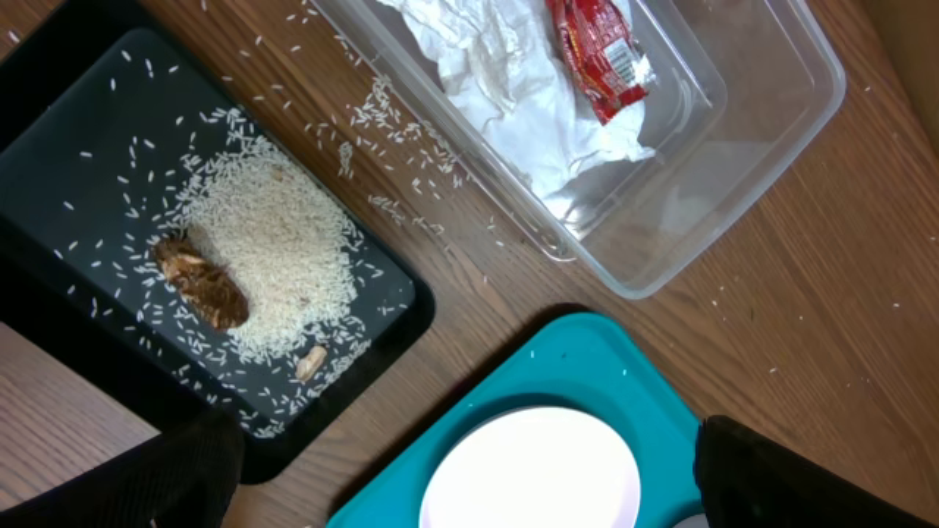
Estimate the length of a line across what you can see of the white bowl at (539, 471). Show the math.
Actual span ≈ 16.8 cm
Edge pixels: (439, 467), (636, 467)
Span in the image = 636 - 439 = 197 px
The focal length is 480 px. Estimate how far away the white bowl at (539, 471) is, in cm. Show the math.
Depth = focal length * actual span / span in the image = 480 * 16.8 / 197 = 40.9 cm
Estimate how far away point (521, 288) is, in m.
0.368
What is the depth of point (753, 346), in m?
0.425
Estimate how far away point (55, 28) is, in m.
0.269
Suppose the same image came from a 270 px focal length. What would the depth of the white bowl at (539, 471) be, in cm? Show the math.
Depth = focal length * actual span / span in the image = 270 * 16.8 / 197 = 23.0 cm
